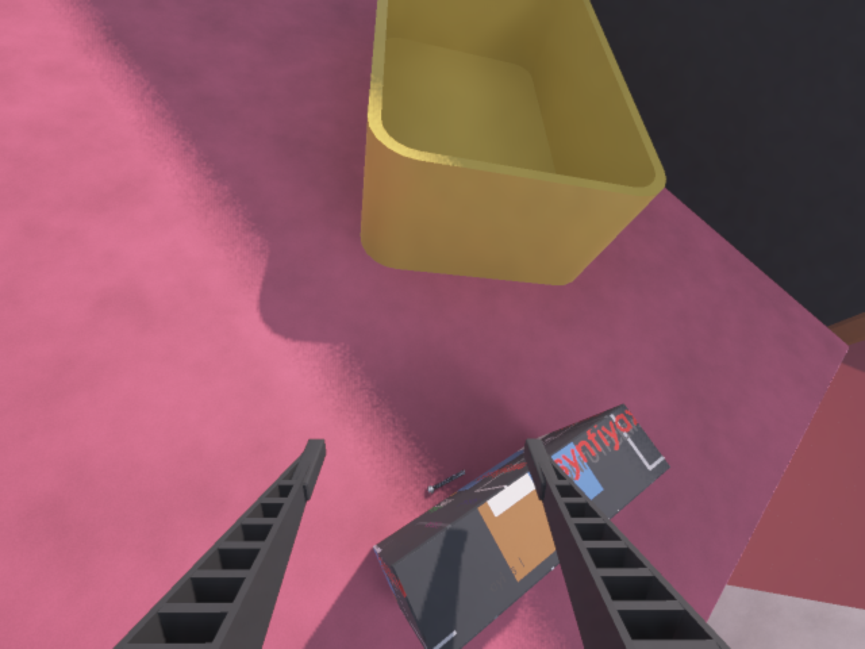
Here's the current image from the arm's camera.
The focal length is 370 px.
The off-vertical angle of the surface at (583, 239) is 0 degrees.
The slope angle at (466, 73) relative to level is 0 degrees.
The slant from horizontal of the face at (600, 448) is 0 degrees.
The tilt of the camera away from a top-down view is 30 degrees.
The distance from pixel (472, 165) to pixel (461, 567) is 19.4 centimetres.
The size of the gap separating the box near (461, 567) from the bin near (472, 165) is 12.9 centimetres.
